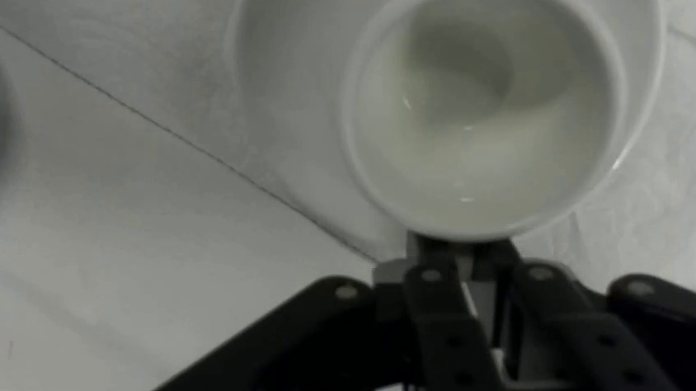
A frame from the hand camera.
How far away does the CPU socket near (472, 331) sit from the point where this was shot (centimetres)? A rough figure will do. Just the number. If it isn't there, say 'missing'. missing
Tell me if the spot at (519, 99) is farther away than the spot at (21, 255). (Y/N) N
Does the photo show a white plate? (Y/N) Y
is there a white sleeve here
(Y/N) N
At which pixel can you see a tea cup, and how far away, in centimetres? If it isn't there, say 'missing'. (486, 144), 18 centimeters
